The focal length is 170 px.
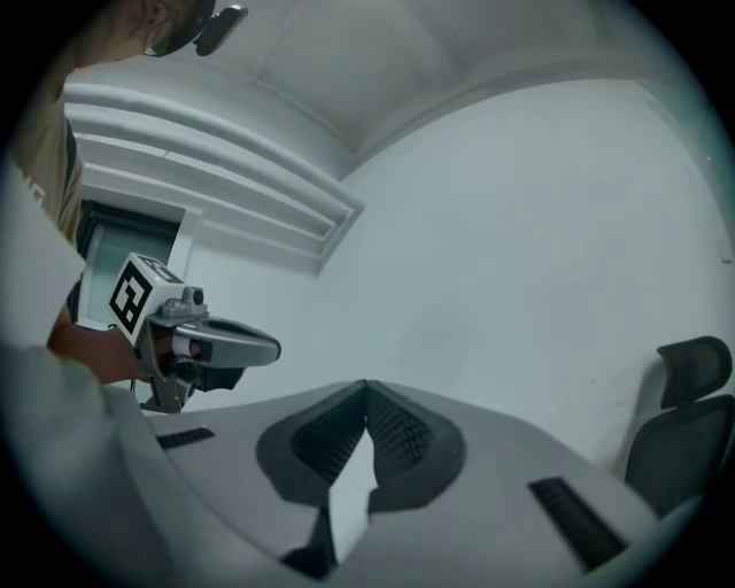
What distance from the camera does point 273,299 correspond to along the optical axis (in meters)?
1.18

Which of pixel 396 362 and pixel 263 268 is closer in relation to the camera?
pixel 396 362

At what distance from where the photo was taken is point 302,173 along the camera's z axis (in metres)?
0.82

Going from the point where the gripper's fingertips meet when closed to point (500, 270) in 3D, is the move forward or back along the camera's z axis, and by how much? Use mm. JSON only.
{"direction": "forward", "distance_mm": 422}

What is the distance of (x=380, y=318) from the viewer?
0.86 meters

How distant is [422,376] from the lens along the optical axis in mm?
658

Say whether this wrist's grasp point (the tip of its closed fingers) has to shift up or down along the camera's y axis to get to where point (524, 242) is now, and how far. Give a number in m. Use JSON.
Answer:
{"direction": "up", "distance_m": 0.231}

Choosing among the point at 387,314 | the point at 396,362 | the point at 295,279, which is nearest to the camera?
the point at 396,362

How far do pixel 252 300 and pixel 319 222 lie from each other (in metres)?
0.81

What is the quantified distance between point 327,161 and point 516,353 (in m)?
2.00

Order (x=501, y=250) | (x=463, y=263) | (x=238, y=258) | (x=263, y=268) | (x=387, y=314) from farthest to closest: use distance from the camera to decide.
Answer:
(x=263, y=268) > (x=238, y=258) > (x=387, y=314) > (x=463, y=263) > (x=501, y=250)

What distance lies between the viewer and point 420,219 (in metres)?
0.80

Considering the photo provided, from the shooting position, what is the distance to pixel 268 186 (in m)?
0.88

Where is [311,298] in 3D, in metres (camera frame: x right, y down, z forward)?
(-0.473, 0.039, 1.393)

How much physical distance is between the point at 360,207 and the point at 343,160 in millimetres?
972

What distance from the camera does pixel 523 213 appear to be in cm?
48.2

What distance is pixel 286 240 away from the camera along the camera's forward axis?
1.27m

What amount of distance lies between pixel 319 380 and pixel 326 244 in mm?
1079

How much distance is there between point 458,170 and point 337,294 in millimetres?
1013

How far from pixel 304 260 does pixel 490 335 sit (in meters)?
1.35

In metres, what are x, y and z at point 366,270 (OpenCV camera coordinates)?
(-0.012, -0.133, 1.003)

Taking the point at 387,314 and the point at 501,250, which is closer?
the point at 501,250

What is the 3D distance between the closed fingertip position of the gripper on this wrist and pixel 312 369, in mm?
1295

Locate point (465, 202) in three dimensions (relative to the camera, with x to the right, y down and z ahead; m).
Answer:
(0.423, -0.397, 0.652)

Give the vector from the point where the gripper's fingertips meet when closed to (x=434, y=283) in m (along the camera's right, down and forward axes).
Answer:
(0.283, -0.096, 0.596)

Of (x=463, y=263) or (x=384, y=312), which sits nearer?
(x=463, y=263)

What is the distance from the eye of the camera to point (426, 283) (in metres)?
0.73
